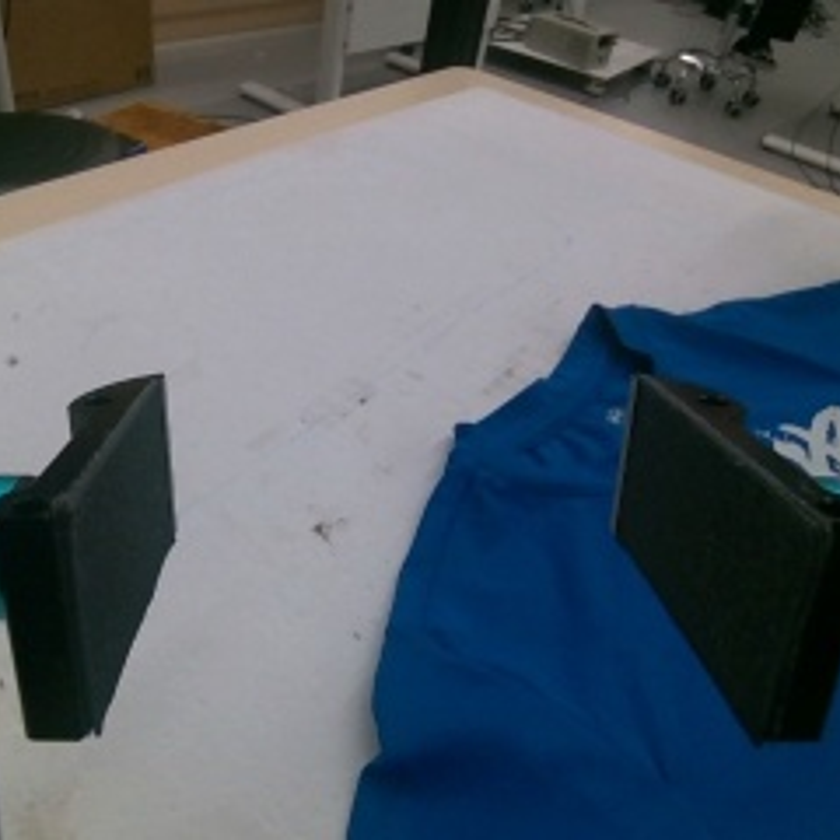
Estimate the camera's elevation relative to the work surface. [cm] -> 20.9cm
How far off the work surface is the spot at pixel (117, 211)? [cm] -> 0.0cm
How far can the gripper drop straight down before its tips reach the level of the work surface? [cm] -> 13.5cm
